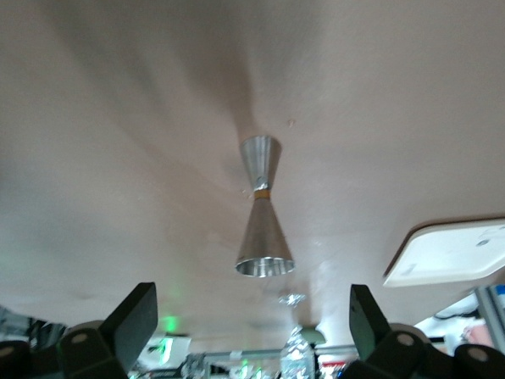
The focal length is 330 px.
Going 0.23 m along the direction the fingers point: short of the shiny metal cone at (260, 150) still? (Y/N)
N

Up or down, and how much, to bring the fingers in line with the shiny metal cone at (260, 150) in the wrist camera picture in m? Positive means down.
-0.076

